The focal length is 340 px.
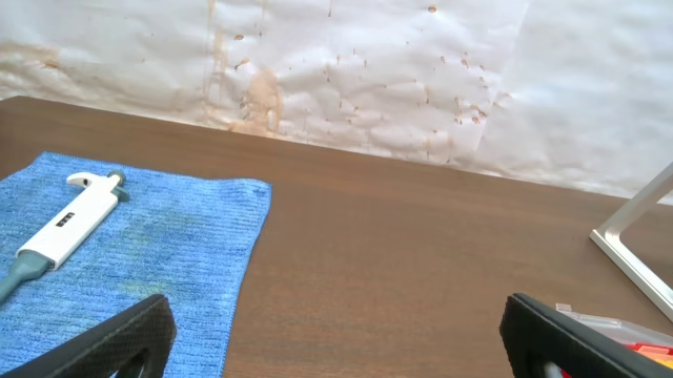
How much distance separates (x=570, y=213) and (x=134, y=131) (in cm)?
71.5

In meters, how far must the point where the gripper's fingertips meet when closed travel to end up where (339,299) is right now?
0.23

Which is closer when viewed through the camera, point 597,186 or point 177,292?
point 177,292

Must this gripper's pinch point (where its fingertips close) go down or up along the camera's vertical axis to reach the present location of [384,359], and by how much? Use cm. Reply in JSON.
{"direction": "down", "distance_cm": 10.0}

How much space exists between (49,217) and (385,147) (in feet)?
1.58

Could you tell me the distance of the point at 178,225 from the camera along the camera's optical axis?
0.36m

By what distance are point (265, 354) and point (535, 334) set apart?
0.740 feet

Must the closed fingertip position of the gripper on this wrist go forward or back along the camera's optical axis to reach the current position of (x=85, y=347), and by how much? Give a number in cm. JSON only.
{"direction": "back", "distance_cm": 2.8}

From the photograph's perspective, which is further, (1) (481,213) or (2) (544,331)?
(1) (481,213)

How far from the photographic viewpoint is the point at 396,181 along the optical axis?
547 millimetres

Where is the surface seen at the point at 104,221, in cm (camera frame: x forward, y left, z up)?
(34.9, 23.1, -3.2)

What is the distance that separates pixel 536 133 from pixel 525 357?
2.058 feet

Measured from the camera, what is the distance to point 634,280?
41.5 centimetres

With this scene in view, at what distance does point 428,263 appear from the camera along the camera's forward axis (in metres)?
0.39

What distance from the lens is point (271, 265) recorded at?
1.119ft

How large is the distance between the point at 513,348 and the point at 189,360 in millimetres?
230

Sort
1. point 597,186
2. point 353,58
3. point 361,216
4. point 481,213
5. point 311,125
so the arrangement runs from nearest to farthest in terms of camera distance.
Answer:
1. point 361,216
2. point 481,213
3. point 353,58
4. point 311,125
5. point 597,186

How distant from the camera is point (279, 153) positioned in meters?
0.56

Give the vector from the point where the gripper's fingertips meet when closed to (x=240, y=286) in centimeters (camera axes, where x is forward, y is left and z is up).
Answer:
(21.2, 8.1, -5.2)

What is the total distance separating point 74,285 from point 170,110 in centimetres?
38.9

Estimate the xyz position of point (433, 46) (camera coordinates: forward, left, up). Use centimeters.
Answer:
(53.9, -16.6, 22.8)

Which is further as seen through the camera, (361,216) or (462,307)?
(361,216)

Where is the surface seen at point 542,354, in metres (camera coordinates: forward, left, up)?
(0.074, -0.047, -0.036)

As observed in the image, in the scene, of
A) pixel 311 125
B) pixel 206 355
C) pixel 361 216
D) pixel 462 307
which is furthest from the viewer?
pixel 311 125

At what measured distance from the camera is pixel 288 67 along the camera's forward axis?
0.56 metres

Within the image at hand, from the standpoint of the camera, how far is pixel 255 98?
0.58m

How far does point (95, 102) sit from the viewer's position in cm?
59.2
